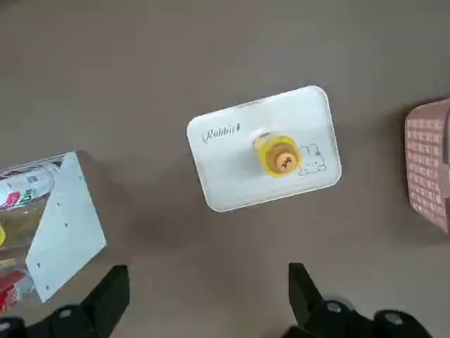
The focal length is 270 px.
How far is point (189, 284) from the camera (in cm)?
66.8
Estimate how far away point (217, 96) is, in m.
0.582
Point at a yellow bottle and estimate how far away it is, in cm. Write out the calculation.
Location: (278, 154)
Edges: (261, 161), (295, 143)
Apparent size = √((295 - 261)² + (161 - 143)²) = 38 px
Real size ≈ 6.0 cm
Depth = focal length · real size / apparent size = 270 · 6.0 / 38 = 42.6 cm
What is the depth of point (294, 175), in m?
0.603
